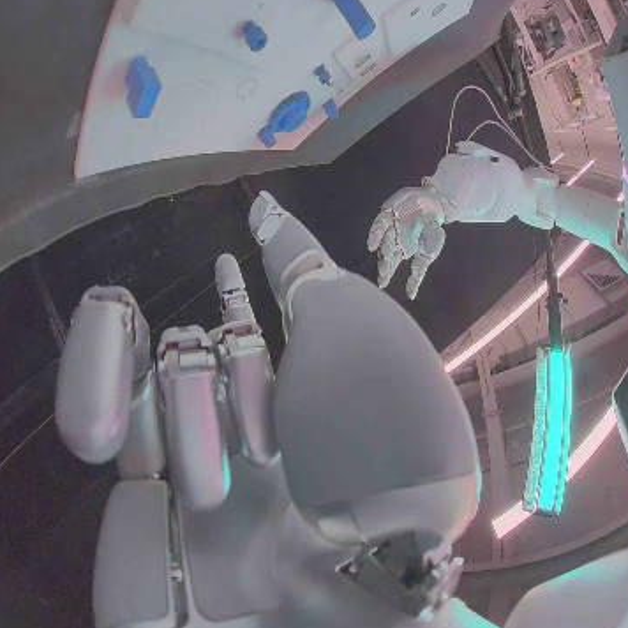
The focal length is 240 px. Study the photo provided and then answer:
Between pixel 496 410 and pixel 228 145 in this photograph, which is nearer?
pixel 228 145

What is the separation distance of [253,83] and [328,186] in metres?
0.850

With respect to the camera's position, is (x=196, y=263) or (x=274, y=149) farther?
(x=196, y=263)

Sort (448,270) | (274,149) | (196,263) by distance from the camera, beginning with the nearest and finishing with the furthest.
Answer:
(274,149) < (196,263) < (448,270)

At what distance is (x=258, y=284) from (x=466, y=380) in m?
3.065

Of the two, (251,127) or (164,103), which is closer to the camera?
(164,103)

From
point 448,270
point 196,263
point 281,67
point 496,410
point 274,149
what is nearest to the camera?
point 281,67

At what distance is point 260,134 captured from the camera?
277mm

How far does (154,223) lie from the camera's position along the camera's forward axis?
0.687 m

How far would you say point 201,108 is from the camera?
16.7 cm

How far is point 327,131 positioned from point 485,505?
2.805 meters

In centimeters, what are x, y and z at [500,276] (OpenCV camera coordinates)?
(108.1, -16.4, 114.5)

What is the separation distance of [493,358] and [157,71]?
3.671 m

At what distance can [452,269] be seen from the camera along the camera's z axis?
1.133 metres

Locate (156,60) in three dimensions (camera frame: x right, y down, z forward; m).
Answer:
(-0.094, -0.123, 0.092)

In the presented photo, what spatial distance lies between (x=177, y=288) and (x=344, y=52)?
74.5 cm

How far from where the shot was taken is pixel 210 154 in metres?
0.250

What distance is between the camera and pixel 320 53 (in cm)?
19.3

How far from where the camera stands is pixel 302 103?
0.253 m

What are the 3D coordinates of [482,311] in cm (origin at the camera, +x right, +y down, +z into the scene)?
(101.0, -0.4, 123.9)

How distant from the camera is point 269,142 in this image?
11.03 inches

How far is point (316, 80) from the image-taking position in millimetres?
242

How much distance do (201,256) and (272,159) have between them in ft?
1.743
